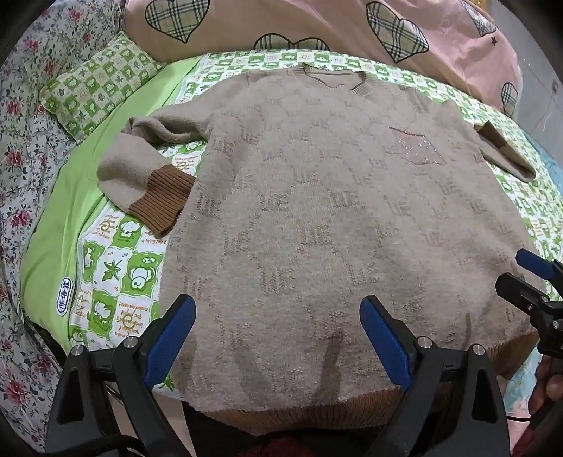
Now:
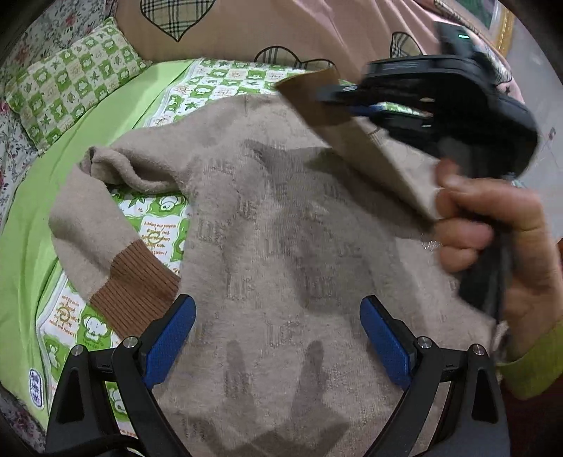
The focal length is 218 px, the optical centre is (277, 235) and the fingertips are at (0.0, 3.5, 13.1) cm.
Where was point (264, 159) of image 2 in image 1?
[263, 109]
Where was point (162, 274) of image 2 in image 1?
[187, 178]
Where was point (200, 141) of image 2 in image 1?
[214, 106]
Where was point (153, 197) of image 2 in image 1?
[181, 144]
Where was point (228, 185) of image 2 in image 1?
[235, 123]
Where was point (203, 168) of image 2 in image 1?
[216, 116]
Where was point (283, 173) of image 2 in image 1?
[279, 117]
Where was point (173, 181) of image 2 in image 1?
[196, 130]
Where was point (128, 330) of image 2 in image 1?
[156, 222]
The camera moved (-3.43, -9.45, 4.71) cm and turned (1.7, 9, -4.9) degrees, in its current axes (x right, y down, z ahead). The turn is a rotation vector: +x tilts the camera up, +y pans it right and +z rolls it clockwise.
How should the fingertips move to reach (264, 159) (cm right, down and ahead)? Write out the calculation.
Match in image 1: (263, 109)
Lens distortion: too large to triangulate
Depth by eye ≈ 23.1 cm
Right of the camera ≈ -1.5 cm
Down from the camera ≈ -8.5 cm
Offset = (right, down, depth) - fingertips = (-1.5, -8.5, 23.1) - (0.0, 3.5, 13.1) = (-1.5, -12.0, 10.0) cm
Between the fingers? no
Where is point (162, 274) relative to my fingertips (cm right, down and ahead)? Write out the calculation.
Match in image 1: (187, 178)
Lens distortion: too large to triangulate
Depth by eye ≈ 15.0 cm
Right of the camera ≈ -8.9 cm
Down from the camera ≈ 3.0 cm
Offset = (right, down, depth) - fingertips = (-8.9, 3.0, 15.0) - (0.0, 3.5, 13.1) = (-8.9, -0.5, 1.9) cm
Between the fingers? no
